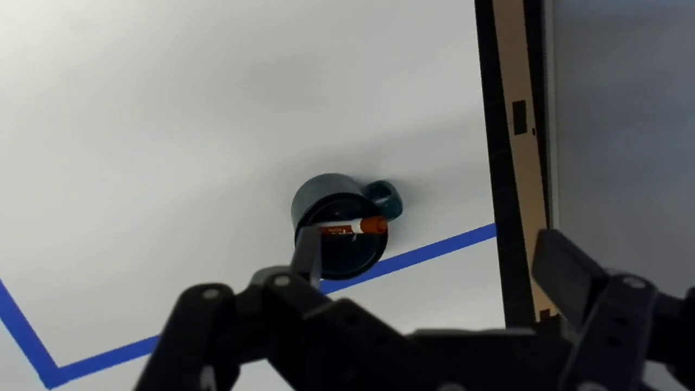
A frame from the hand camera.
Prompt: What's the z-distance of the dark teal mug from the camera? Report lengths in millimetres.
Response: Roughly 410 millimetres.

